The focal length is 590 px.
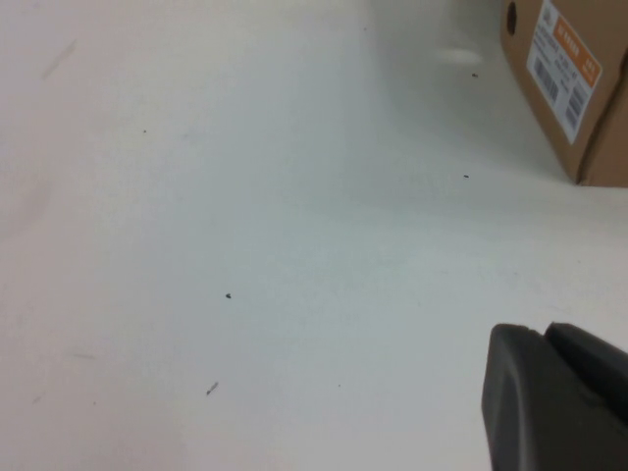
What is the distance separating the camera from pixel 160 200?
31.9 centimetres

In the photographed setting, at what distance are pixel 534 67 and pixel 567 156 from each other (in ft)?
0.303

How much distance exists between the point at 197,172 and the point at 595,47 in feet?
0.755

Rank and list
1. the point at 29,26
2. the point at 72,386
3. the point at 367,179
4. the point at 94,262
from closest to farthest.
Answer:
the point at 72,386 < the point at 94,262 < the point at 367,179 < the point at 29,26

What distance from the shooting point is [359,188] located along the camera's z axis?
1.105ft

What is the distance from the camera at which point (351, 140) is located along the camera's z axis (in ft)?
1.223

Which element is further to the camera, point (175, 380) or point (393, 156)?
point (393, 156)

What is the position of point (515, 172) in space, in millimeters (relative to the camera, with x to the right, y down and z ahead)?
(122, -45, 356)

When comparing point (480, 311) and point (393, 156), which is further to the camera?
point (393, 156)

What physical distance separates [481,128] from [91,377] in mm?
283

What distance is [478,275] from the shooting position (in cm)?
29.1

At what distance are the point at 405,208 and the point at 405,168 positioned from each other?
0.125ft

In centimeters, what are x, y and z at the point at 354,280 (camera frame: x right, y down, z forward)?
(2.1, 1.5, 28.4)

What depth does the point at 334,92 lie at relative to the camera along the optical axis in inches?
16.39

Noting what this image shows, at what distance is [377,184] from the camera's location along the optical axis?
1.118 ft

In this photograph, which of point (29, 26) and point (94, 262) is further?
point (29, 26)

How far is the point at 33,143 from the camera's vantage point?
0.349 metres

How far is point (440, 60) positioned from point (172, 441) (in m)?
0.357

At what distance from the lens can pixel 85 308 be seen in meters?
0.262

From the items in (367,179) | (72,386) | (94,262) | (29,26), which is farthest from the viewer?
(29,26)

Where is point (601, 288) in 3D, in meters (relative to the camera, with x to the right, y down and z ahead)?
(0.140, 0.019, 0.288)

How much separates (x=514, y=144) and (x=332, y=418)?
23.3 cm

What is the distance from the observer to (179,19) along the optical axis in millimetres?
488
